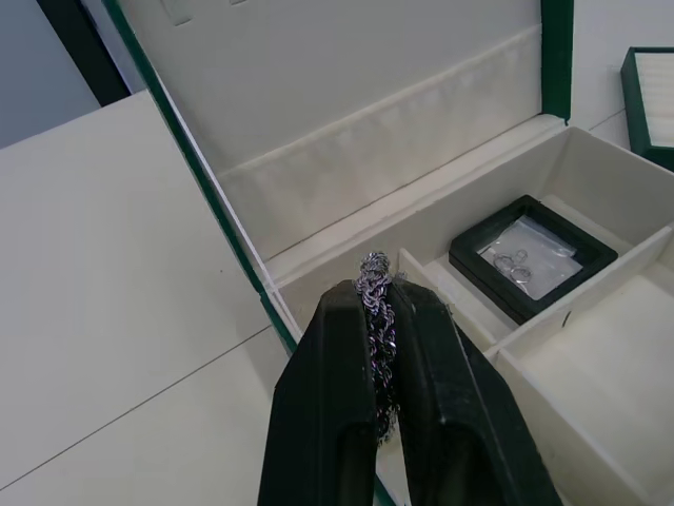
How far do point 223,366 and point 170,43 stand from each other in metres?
0.175

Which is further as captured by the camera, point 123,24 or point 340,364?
point 123,24

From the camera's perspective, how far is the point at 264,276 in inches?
8.49

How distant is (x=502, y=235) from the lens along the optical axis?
0.266 meters

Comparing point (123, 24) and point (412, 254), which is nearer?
point (123, 24)

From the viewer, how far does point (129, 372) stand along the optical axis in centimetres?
25.6

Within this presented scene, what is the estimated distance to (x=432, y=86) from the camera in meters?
0.226

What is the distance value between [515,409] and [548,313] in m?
0.159

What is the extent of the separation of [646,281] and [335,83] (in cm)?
21.1

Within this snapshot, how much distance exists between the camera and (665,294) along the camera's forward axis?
0.233m

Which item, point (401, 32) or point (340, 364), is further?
point (401, 32)

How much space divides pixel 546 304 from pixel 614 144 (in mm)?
105

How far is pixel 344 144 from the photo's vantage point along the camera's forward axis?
218 mm

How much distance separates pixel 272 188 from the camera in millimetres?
209

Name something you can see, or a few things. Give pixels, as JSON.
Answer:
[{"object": "silver chain", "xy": [375, 283]}]

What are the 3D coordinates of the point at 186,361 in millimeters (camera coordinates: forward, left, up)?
(256, 92, -68)

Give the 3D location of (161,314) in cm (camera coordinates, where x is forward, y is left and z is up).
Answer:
(28.1, 11.9, -4.3)

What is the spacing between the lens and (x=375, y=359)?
0.263ft
